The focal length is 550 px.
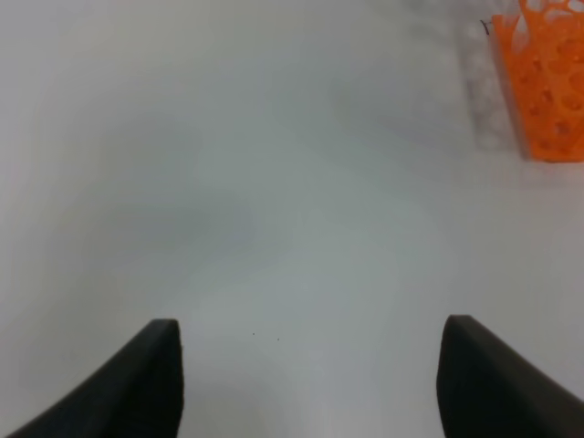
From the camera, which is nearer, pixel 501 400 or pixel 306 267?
pixel 501 400

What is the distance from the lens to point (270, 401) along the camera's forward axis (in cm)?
34.7

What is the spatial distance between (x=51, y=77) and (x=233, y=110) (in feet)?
0.52

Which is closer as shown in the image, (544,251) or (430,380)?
(430,380)

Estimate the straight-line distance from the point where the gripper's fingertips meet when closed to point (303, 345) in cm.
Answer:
24.8

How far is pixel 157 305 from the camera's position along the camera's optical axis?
0.38m

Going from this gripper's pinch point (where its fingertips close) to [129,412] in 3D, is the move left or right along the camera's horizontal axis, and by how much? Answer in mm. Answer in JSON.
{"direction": "left", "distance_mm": 30}

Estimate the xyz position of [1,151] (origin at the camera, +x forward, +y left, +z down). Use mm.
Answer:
(437, 231, -56)

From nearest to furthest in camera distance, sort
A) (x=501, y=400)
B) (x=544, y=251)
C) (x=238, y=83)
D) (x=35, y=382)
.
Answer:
(x=501, y=400) < (x=35, y=382) < (x=544, y=251) < (x=238, y=83)

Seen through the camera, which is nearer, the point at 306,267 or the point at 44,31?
the point at 306,267

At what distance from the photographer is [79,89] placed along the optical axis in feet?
1.55

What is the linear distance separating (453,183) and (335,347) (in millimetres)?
165

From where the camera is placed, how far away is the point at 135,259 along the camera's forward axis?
0.39 meters

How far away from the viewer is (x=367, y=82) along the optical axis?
0.49 metres

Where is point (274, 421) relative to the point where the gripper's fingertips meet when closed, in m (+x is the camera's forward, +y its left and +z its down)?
(0.217, 0.018, 0.092)

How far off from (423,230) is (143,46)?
0.974 feet

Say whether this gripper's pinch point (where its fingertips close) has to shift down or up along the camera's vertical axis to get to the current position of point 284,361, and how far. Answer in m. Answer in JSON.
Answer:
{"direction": "down", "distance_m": 0.060}

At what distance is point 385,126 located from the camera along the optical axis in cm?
46.3

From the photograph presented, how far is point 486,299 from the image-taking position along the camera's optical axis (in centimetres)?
38.7

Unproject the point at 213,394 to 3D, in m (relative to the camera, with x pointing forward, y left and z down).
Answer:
(0.348, 0.052, 0.108)

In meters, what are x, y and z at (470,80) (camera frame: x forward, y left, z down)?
(0.493, -0.153, -0.126)

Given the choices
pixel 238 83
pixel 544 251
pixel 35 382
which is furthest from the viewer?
pixel 238 83

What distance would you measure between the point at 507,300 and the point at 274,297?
0.533 feet

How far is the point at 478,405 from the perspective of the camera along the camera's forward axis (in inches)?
3.99

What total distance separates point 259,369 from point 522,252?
0.683ft

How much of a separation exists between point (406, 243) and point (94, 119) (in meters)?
0.27

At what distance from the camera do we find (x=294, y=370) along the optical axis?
0.36 metres
